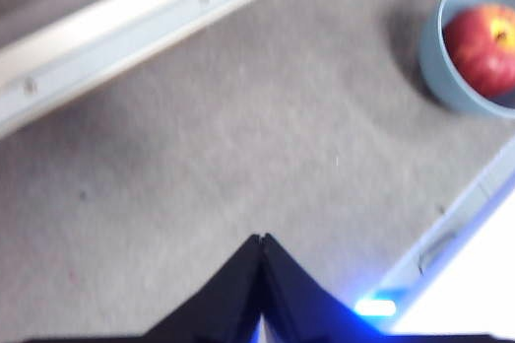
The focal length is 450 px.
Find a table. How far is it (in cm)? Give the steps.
Pixel: (185, 177)
Edge pixels: (174, 48), (355, 293)
Span in the image = √((355 - 174)² + (293 - 48)²) = 305 px
True span ≈ 22.2 cm
Distance = focal length × true span / span in the image = 450 × 22.2 / 305 = 32.8 cm
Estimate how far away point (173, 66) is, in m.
0.322
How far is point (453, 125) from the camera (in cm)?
39.1
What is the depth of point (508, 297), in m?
0.370
